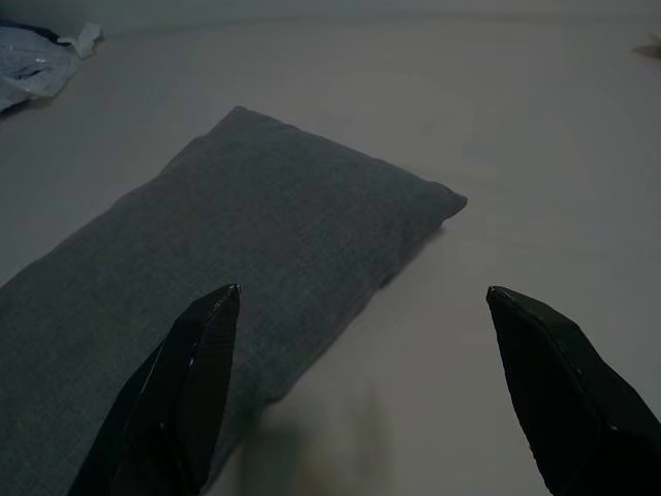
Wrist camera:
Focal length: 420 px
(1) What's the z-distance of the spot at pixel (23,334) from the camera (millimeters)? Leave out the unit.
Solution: 279
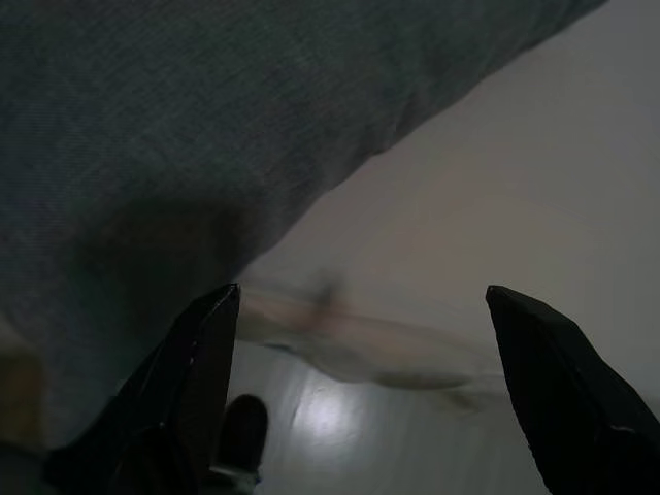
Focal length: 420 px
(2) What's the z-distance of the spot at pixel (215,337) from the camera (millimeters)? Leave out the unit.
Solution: 89
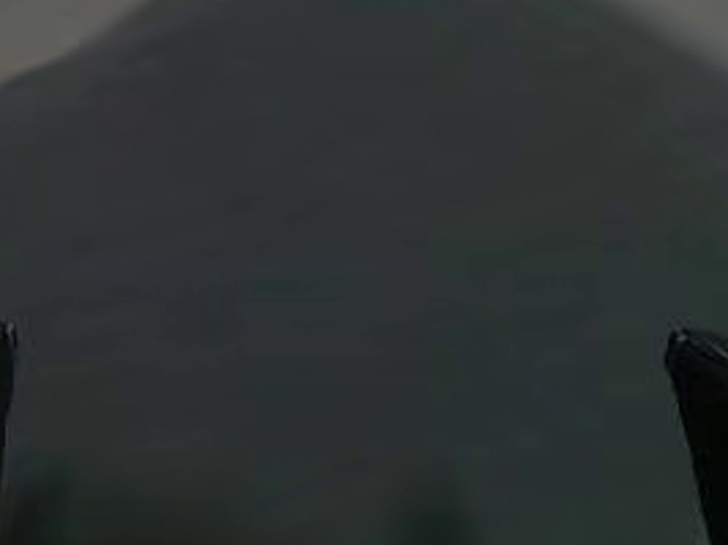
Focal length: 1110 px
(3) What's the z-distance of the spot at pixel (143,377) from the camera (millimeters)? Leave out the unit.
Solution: 237
